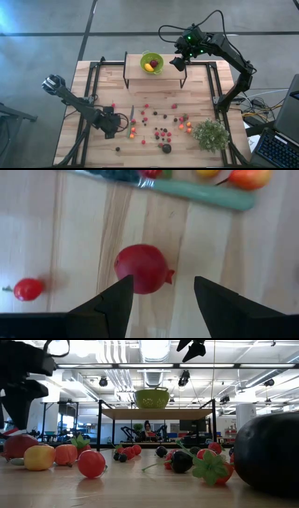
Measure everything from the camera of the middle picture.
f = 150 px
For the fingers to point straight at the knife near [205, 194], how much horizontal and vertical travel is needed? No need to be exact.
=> right: 4 cm / up: 6 cm
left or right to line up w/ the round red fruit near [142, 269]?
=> left
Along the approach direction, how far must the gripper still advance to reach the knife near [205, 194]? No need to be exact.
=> 6 cm
